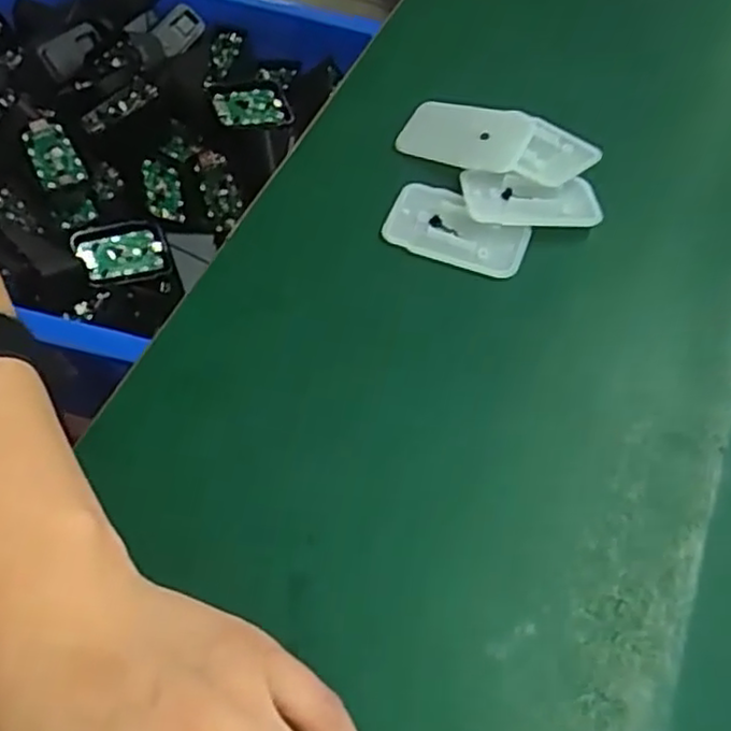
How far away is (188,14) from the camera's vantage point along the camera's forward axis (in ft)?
2.010

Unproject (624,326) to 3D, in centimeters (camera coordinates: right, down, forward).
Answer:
(11.9, -1.8, 33.4)

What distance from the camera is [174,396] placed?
345mm

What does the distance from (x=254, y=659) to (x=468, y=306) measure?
0.628ft

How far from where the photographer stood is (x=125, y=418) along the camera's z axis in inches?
13.73

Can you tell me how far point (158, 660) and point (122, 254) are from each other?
1.283 ft

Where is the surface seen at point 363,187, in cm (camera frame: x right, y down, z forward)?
(-0.1, -9.0, 36.6)

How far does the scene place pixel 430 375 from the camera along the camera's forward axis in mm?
344

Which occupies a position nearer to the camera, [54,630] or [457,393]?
[54,630]

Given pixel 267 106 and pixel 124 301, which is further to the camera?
pixel 267 106

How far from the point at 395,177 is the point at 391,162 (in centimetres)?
1.3

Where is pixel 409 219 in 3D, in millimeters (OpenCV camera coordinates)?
(21, -72, 358)

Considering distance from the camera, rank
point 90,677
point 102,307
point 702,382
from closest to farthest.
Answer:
point 90,677 < point 702,382 < point 102,307

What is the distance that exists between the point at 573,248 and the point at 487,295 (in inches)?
1.88

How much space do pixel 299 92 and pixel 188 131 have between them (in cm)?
10.8

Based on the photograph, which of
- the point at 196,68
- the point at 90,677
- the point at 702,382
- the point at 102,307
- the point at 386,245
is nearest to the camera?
the point at 90,677

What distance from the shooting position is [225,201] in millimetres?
576

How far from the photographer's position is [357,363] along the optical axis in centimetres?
34.7

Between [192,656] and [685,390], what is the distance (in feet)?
0.755

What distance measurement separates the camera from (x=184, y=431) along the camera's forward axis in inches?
13.91

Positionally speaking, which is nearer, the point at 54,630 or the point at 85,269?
the point at 54,630

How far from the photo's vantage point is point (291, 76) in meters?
0.640

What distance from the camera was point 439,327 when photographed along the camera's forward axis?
0.346 meters
